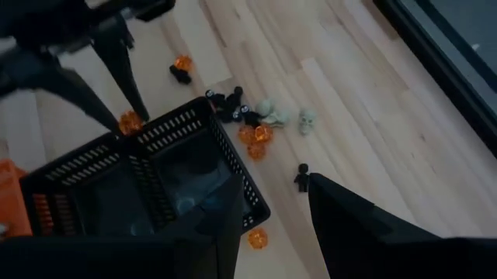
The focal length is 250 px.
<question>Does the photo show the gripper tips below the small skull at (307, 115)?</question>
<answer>yes</answer>
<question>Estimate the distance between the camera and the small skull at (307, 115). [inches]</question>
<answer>12.8</answer>
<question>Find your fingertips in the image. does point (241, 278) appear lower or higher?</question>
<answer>lower</answer>
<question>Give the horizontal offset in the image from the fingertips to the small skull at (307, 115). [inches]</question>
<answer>right: 2.5</answer>
